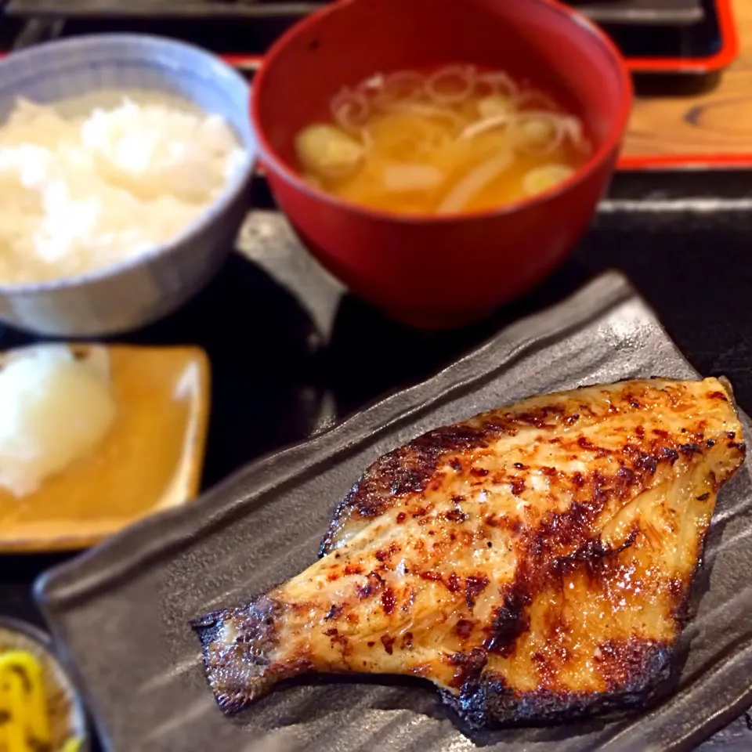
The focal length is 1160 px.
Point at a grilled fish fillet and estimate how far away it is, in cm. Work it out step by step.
Location: (506, 558)
Endpoints: (212, 680), (741, 460)
Size in the image = sqrt((741 - 212)^2 + (680 - 460)^2) = 573 px
Actual size: about 18.5 cm
Depth = focal length * actual size / size in the image = 1160 * 18.5 / 573 = 37.5 cm
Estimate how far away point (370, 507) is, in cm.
39.1
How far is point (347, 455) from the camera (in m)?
0.421
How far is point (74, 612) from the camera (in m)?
0.381
